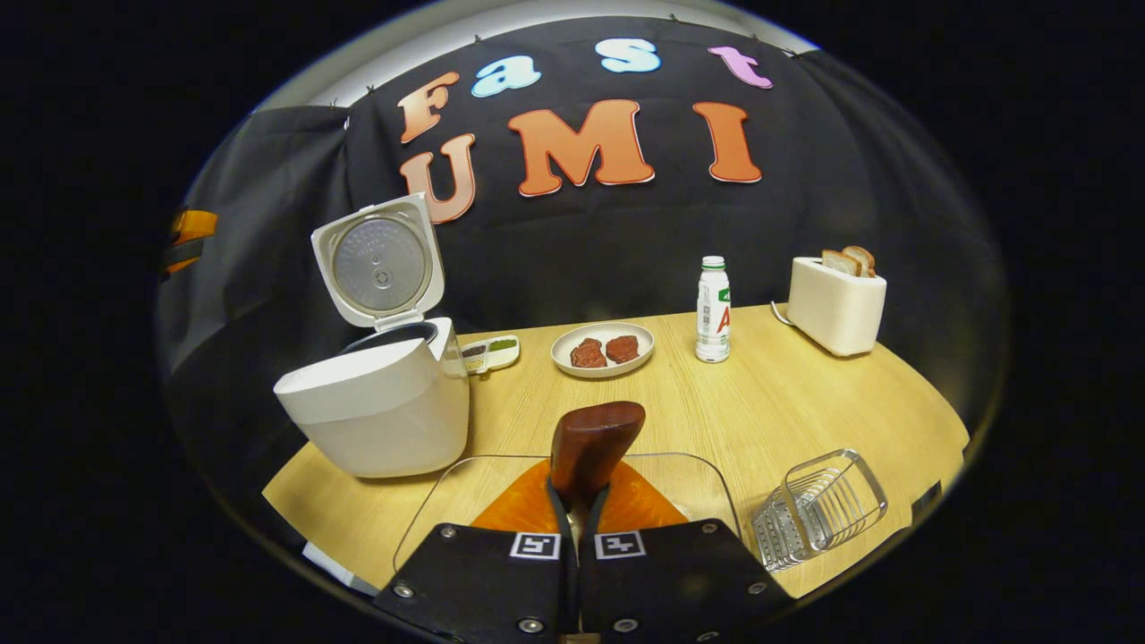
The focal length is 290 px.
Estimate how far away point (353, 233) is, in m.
0.35
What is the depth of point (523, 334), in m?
0.77
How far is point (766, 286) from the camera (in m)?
0.68
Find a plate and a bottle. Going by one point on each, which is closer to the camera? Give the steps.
Plate: at (610, 329), depth ≈ 63.4 cm
Bottle: at (713, 302), depth ≈ 41.7 cm
Comparison: 41.7 < 63.4
Answer: bottle
